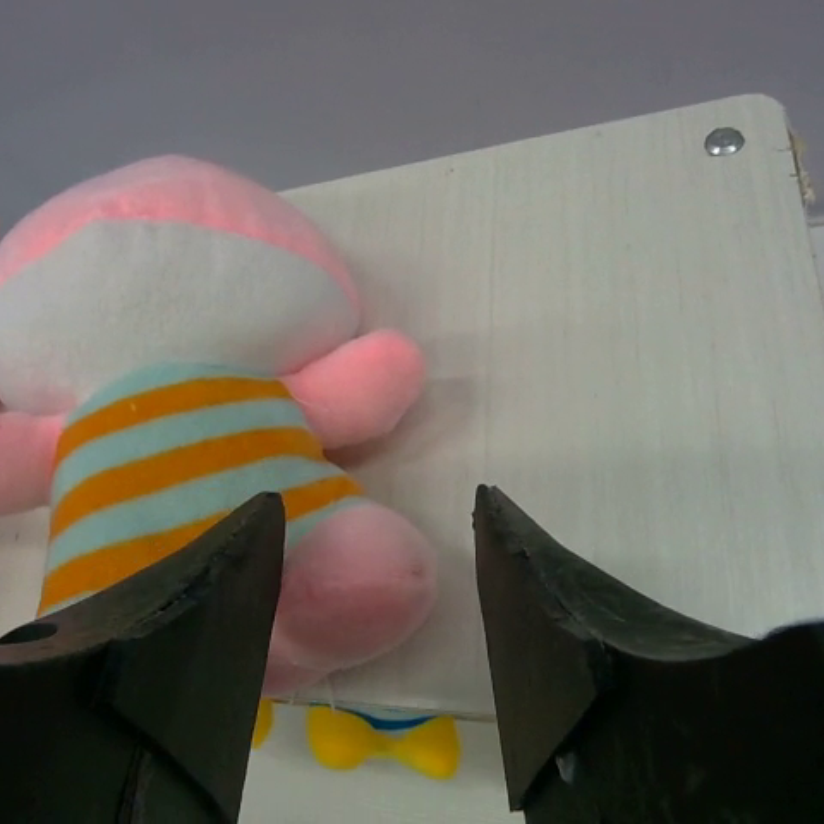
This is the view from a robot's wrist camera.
(1) How far are the gripper fingertips from the orange-and-blue striped shirt @ (x=175, y=445)?
Solution: ~2.0 inches
